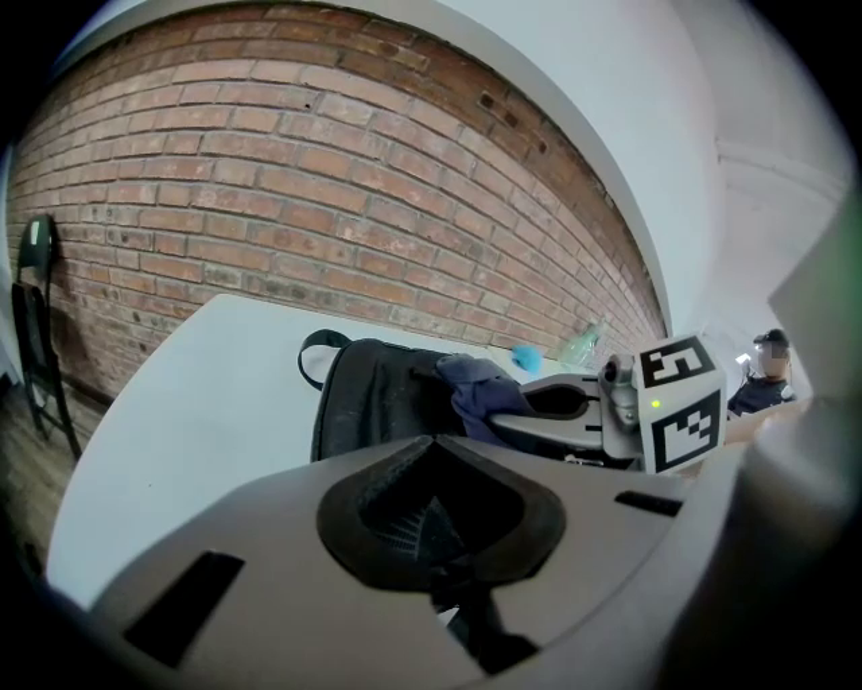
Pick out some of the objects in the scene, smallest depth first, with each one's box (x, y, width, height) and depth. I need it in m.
black backpack: [298, 330, 167, 132]; 0.189 m
blue crumpled object: [512, 345, 31, 30]; 0.652 m
clear green plastic bottle: [559, 318, 48, 54]; 0.816 m

